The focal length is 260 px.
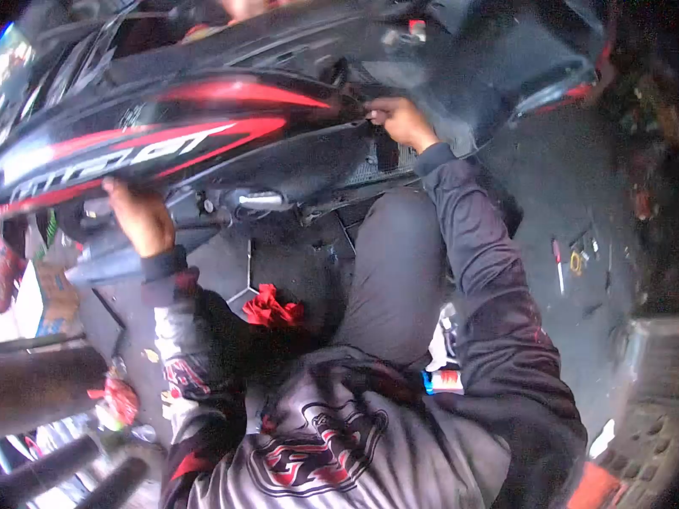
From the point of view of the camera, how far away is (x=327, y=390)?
0.338m

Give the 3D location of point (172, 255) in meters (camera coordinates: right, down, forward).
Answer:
(-0.230, -0.001, 0.306)

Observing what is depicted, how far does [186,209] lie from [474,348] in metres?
0.575

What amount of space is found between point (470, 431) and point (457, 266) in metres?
0.234

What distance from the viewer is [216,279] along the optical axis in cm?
74.2

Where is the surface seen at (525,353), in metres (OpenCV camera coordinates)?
(0.182, 0.094, 0.192)

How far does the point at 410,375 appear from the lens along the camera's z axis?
1.382 feet

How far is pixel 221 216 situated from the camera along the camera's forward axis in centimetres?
55.9

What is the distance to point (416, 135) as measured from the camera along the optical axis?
1.238 feet

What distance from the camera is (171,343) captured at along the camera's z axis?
29.2 cm

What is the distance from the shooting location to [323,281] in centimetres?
78.7

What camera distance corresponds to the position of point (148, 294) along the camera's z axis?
0.289 m

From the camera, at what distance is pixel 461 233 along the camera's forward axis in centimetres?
33.5

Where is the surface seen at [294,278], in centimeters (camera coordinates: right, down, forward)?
(-13.6, 7.2, 77.7)

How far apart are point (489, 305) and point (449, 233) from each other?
12.5 centimetres
